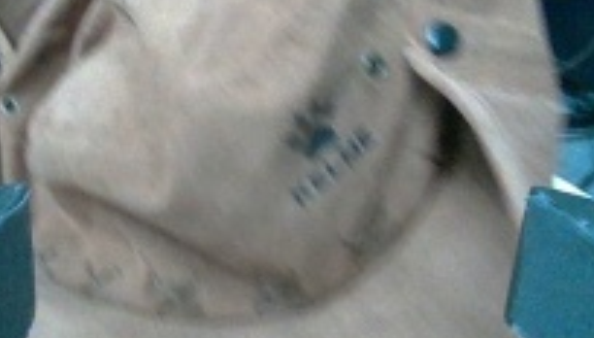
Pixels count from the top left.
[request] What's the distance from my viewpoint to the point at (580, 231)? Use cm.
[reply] 8.6 cm
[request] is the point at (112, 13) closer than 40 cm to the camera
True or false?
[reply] True
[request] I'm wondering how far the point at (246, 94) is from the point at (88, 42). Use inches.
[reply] 3.9 in
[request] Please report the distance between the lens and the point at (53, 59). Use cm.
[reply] 27.7 cm
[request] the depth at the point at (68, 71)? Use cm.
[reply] 26.5 cm
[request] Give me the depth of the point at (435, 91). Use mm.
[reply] 225 mm
